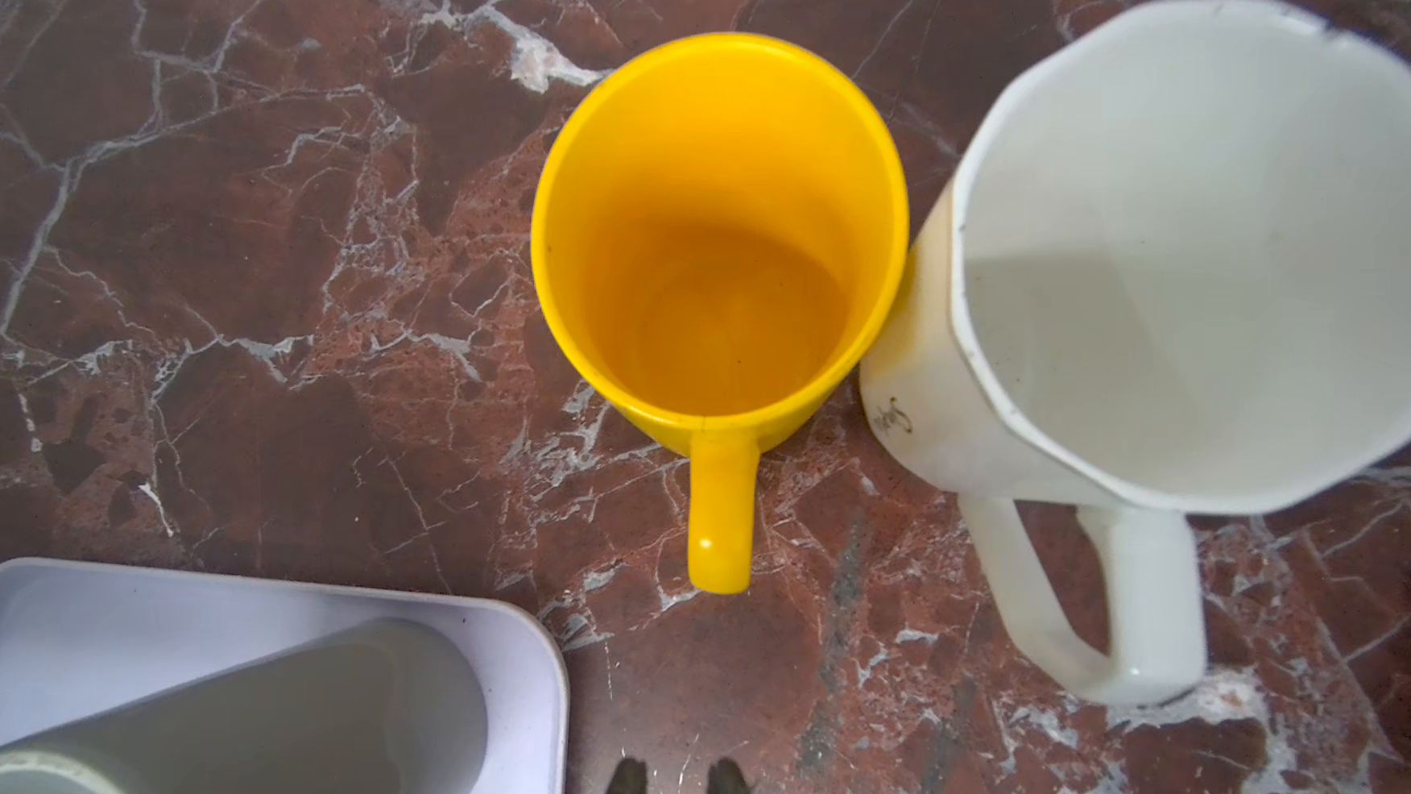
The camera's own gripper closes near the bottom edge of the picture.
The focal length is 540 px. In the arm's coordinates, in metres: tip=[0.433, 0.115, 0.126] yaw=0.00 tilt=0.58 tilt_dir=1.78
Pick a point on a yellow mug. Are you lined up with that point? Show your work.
Yellow mug: pixel (724, 209)
Where the gripper would land: (703, 645)
Gap right in the picture ≈ 0.011 m
Gap up in the picture ≈ 0.134 m
Picture right, in the arm's axes = (cos(yaw), sin(yaw)) = (cos(0.00), sin(0.00)) = (1.000, 0.000)
Picture up, in the arm's axes = (-sin(yaw), cos(yaw)) = (0.000, 1.000)
Move = gap right × picture right + gap up × picture up = 0.011 × (1.000, 0.000) + 0.134 × (0.000, 1.000) = (0.011, 0.134) m
New position = tip + move = (0.433, 0.115) + (0.011, 0.134) = (0.444, 0.249) m
Length of the move = √(0.011² + 0.134²) = 0.134 m
Lined up (within 0.02 m)? 0.134 ≥ 0.02, so no
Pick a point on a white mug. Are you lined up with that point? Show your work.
White mug: pixel (1229, 158)
Where the gripper would land: (703, 645)
Gap right in the picture ≈ 0.114 m
Gap up in the picture ≈ 0.111 m
Picture right, in the arm's axes = (cos(yaw), sin(yaw)) = (cos(0.00), sin(0.00)) = (1.000, 0.000)
Picture up, in the arm's axes = (-sin(yaw), cos(yaw)) = (0.000, 1.000)
Move = gap right × picture right + gap up × picture up = 0.114 × (1.000, 0.000) + 0.111 × (0.000, 1.000) = (0.114, 0.111) m
New position = tip + move = (0.433, 0.115) + (0.114, 0.111) = (0.547, 0.226) m
Length of the move = √(0.114² + 0.111²) = 0.159 m
Lined up (within 0.02 m)? 0.159 ≥ 0.02, so no
